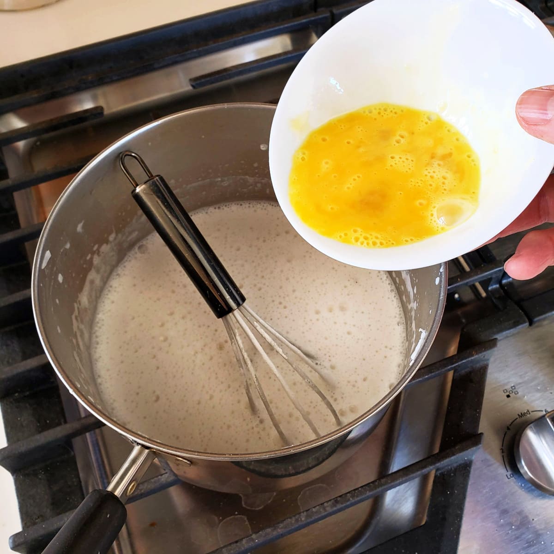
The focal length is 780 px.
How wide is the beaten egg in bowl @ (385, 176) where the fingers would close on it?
81 mm.
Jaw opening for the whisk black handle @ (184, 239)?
16 mm.
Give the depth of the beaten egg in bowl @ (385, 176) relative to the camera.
337 mm.
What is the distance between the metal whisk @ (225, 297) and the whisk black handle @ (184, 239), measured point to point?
34 mm.
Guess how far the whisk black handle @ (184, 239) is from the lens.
371 mm.
